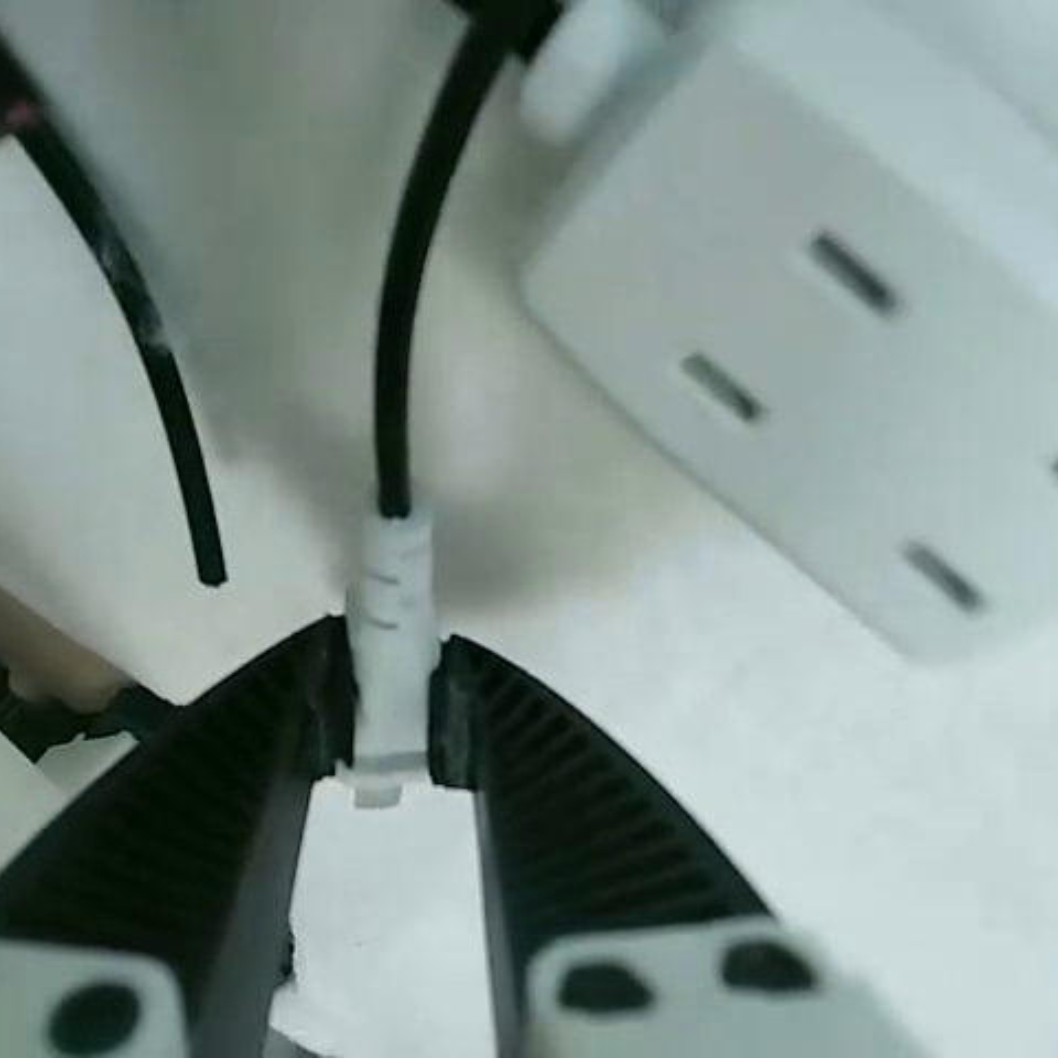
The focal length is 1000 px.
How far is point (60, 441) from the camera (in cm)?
14.1
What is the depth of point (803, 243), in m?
0.067
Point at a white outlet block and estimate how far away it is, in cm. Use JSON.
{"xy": [818, 258], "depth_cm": 6.7}
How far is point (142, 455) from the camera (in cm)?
13.7
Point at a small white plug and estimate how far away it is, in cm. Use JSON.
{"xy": [393, 629], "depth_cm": 12.2}
